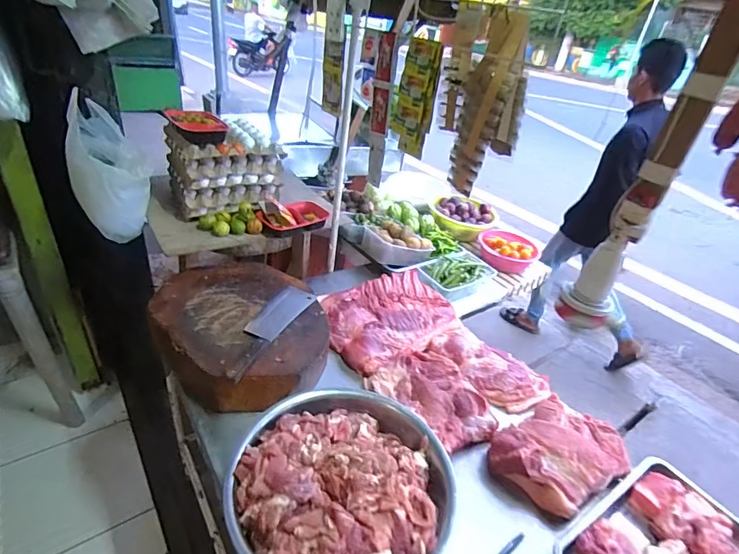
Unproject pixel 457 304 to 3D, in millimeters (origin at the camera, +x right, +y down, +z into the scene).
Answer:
(285, 90, 1371)

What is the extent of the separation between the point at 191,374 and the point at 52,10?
913 mm

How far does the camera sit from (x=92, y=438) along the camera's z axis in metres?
1.51

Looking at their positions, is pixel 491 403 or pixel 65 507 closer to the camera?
pixel 491 403

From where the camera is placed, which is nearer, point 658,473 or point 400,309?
point 658,473

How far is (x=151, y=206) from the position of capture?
1.25 meters

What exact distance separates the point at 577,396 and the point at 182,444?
1988mm

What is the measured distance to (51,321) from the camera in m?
1.41

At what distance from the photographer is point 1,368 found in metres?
1.67

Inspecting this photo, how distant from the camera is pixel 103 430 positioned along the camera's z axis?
1542 millimetres

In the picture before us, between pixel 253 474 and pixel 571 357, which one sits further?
pixel 571 357

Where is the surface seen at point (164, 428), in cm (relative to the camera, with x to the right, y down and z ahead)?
(-73.0, 53.9, 151.8)

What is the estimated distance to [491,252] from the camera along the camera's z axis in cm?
160.1

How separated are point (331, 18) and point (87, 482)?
1589 mm

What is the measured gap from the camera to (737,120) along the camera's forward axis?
462mm

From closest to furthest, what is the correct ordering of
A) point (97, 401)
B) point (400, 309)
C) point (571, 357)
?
point (400, 309), point (97, 401), point (571, 357)

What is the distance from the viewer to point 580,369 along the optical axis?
2.38 m

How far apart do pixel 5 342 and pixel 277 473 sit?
1.80 metres

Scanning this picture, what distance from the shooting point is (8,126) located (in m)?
1.08

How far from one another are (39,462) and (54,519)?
226 mm

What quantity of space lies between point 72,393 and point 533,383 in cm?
160.4

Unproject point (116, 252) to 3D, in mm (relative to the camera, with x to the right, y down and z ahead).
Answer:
(-850, -82, 1433)

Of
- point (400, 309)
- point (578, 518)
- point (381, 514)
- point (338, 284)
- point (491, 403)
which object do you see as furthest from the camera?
point (338, 284)
